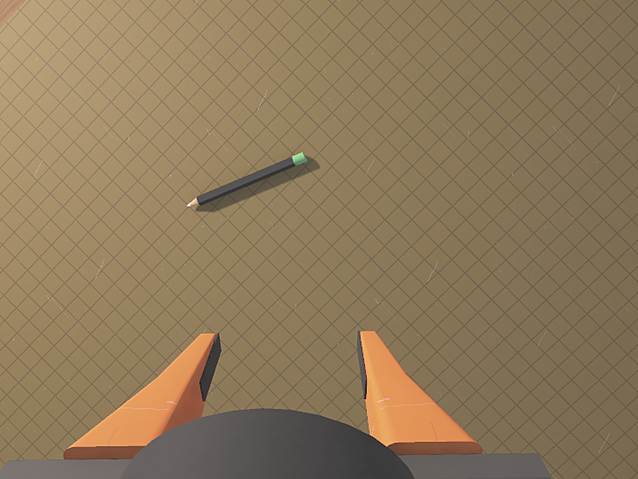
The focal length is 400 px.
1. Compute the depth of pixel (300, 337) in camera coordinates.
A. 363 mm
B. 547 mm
A. 363 mm
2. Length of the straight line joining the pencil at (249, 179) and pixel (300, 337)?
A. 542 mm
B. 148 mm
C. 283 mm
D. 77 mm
B. 148 mm
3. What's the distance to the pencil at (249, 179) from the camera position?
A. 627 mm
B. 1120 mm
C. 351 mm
C. 351 mm
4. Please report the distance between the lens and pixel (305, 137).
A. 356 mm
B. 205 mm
A. 356 mm
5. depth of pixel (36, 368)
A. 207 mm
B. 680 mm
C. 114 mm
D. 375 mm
D. 375 mm
